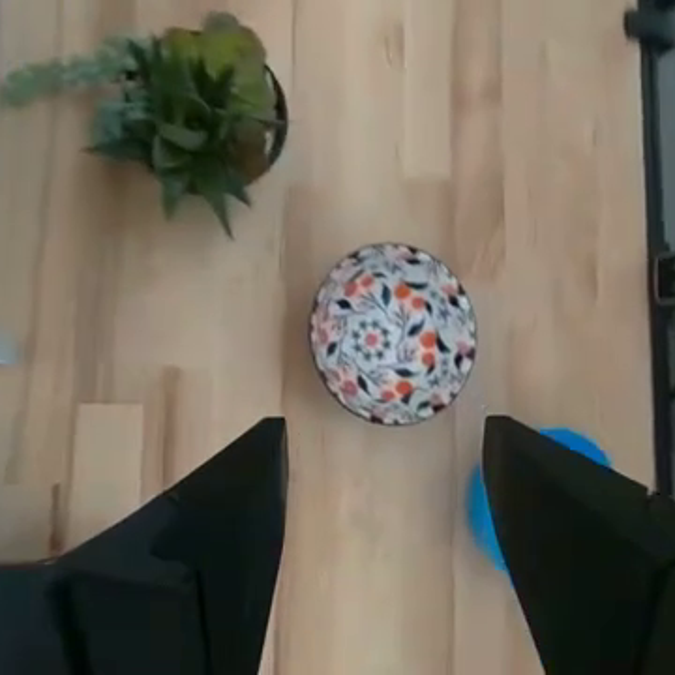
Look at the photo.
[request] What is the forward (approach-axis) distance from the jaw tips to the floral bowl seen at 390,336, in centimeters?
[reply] 33.2 cm
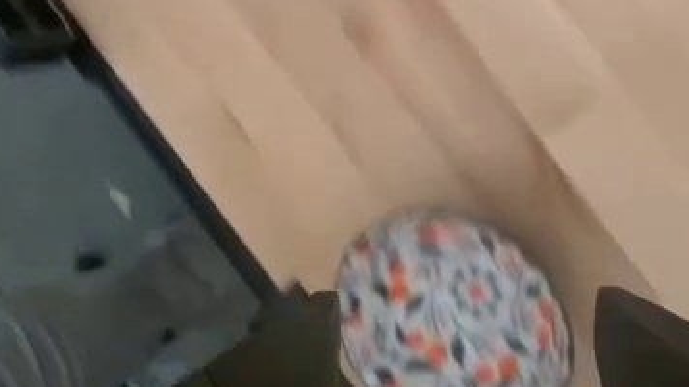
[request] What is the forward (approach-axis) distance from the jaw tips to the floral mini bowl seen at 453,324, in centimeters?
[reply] 20.1 cm
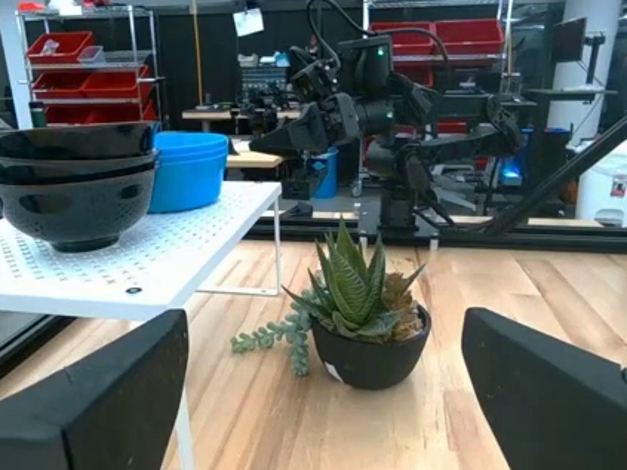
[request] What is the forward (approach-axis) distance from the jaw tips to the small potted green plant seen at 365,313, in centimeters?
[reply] 23.8 cm
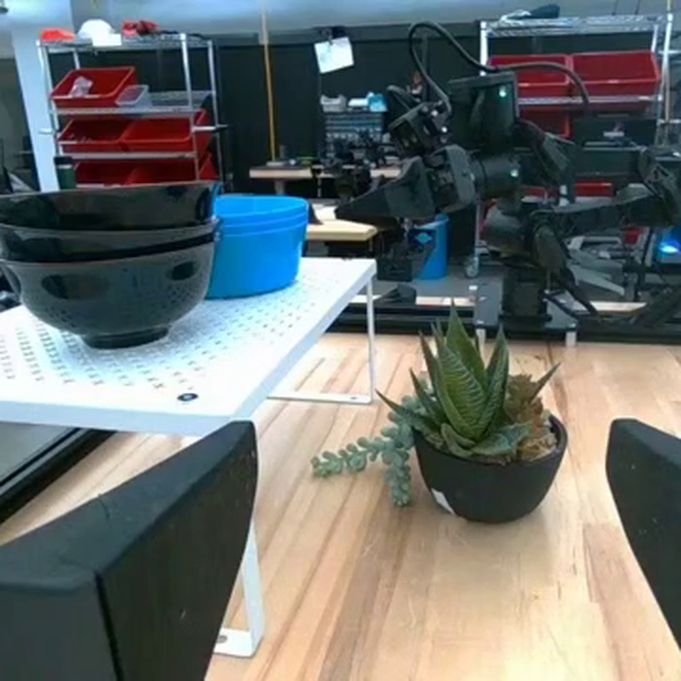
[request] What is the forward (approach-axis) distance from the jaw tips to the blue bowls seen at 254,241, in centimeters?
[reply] 34.0 cm
